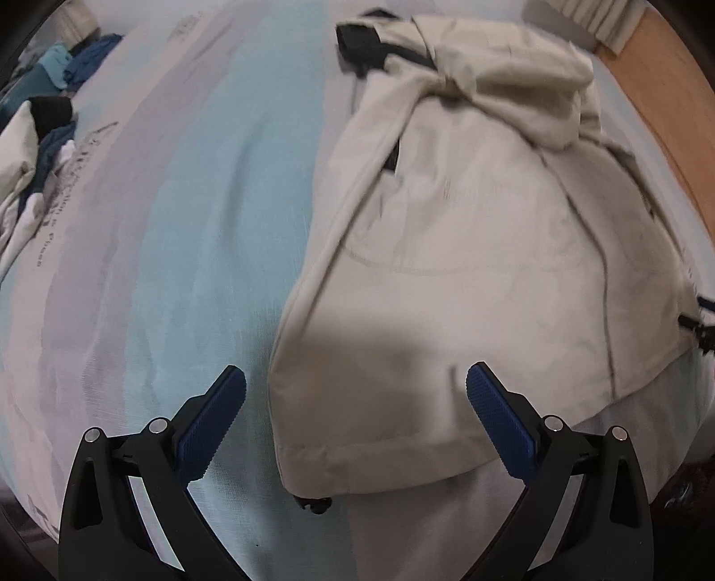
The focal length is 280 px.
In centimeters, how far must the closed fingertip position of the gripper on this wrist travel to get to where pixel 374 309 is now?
3.0

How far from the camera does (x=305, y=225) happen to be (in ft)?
0.541

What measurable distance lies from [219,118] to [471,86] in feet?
0.795

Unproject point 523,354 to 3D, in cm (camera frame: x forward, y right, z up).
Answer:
(13.6, 9.7, -3.5)

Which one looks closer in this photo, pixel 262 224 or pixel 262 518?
pixel 262 518

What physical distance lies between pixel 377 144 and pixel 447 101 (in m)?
0.154

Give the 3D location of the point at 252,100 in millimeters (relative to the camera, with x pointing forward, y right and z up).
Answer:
(214, -102, 192)

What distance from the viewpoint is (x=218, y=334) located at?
0.136m

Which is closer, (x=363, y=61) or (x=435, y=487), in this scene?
(x=435, y=487)

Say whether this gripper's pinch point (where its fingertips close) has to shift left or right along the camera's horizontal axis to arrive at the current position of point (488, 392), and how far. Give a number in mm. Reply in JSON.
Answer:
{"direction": "right", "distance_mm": 49}

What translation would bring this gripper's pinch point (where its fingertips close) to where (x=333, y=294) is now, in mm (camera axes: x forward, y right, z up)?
(9, -11, 34)

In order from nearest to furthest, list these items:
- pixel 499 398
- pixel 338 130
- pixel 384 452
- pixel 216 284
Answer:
pixel 499 398, pixel 384 452, pixel 216 284, pixel 338 130

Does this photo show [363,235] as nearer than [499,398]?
No

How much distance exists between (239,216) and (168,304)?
7.2cm

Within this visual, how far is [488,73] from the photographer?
175 millimetres

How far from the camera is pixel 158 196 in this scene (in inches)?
6.45

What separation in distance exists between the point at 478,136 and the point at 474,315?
16.6 cm

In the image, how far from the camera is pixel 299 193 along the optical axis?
0.173 metres

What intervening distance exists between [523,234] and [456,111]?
0.146m

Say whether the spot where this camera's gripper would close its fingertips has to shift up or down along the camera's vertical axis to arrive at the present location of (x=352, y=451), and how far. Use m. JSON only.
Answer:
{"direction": "down", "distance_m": 0.034}

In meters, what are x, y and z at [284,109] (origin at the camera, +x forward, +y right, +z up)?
(0.210, -0.065, 0.170)

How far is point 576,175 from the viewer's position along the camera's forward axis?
0.655ft

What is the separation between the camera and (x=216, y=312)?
0.140 metres

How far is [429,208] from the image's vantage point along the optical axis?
164 mm

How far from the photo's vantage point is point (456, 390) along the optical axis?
0.126 metres

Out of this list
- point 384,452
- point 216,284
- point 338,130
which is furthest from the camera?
point 338,130

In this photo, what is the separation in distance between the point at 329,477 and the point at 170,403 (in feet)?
0.304
